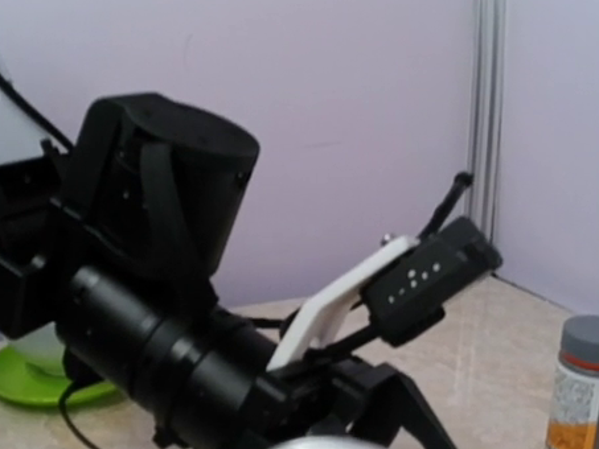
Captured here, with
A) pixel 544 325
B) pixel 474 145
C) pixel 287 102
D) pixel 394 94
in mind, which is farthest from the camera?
pixel 474 145

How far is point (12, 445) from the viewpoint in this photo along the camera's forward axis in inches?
18.79

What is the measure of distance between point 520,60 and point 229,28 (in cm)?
38.8

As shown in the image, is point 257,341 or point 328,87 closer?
point 257,341

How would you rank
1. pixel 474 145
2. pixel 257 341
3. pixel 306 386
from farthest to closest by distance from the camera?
pixel 474 145 > pixel 257 341 > pixel 306 386

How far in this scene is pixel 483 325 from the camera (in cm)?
72.3

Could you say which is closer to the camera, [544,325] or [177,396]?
[177,396]

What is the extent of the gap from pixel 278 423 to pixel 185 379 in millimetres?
51

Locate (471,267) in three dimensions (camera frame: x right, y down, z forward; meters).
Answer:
(0.062, 0.015, 0.237)

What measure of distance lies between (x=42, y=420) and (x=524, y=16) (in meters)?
0.742

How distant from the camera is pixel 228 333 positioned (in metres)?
0.273

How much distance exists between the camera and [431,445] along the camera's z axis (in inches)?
11.35

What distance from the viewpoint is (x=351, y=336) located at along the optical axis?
265mm

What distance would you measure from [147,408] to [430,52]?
720 mm

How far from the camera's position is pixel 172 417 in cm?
26.6

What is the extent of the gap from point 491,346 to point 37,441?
0.439 metres

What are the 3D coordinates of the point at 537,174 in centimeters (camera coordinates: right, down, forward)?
(31.2, -6.7, 85.7)

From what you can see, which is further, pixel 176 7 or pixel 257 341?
pixel 176 7

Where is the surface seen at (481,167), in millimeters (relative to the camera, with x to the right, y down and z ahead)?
(258, -82, 936)

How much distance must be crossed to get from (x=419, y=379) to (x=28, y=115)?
1.358ft

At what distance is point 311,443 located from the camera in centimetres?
9.2

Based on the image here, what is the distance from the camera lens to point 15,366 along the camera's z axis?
1.954 ft

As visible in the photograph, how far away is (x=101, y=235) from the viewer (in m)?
0.275
